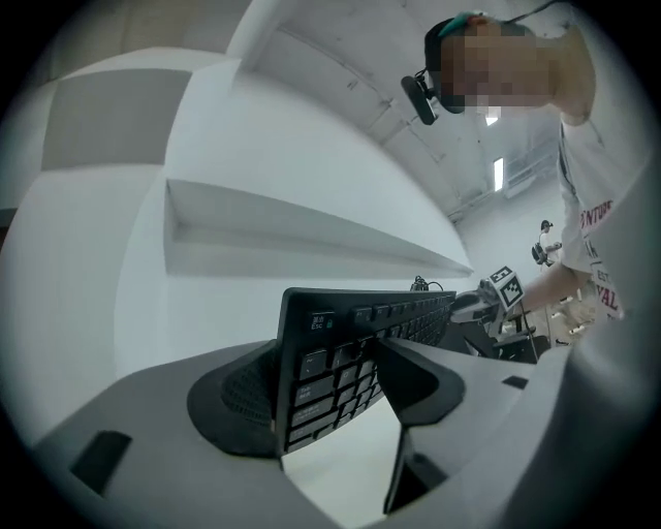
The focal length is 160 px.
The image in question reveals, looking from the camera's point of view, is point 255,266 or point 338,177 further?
point 338,177

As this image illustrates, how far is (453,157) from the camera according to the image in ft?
6.329

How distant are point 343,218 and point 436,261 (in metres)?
1.294

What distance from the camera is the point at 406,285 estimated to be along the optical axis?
901 mm

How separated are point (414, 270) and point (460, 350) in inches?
24.87

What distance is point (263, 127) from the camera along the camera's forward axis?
43.8 centimetres

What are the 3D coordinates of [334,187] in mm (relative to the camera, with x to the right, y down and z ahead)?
(10, -274, 530)

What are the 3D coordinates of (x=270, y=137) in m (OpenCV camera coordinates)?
(-0.212, -0.435, 0.433)

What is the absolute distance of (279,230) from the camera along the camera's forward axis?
19.06 inches

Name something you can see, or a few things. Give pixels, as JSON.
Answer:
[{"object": "keyboard", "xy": [331, 361]}]

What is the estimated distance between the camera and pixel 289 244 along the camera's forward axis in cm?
52.2

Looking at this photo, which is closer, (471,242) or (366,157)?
(366,157)

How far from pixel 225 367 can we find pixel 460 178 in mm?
3915

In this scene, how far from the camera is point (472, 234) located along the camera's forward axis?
12.500 ft

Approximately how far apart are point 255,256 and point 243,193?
7.44 inches

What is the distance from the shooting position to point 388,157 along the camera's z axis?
5.186ft

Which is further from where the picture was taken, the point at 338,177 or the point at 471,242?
the point at 471,242

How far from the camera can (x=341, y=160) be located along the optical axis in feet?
2.237
